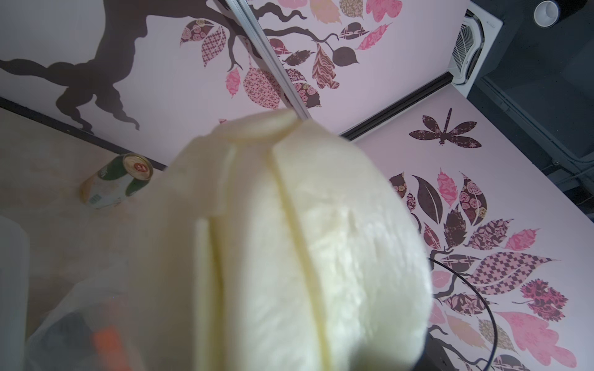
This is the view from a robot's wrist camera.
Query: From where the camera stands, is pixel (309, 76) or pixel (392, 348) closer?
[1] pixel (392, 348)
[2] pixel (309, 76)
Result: [1] pixel (392, 348)
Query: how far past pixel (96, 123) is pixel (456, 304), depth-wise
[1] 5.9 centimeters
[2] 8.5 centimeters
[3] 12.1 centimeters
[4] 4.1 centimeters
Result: [3] 12.1 centimeters
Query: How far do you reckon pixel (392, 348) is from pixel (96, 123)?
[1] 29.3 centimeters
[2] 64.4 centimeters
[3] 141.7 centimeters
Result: [2] 64.4 centimeters
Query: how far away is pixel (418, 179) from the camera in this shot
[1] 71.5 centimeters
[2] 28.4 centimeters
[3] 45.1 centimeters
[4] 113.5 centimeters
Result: [1] 71.5 centimeters
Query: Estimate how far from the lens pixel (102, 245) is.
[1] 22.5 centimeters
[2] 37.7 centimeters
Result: [2] 37.7 centimeters
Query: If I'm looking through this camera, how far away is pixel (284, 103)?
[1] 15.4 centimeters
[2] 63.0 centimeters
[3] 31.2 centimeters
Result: [2] 63.0 centimeters
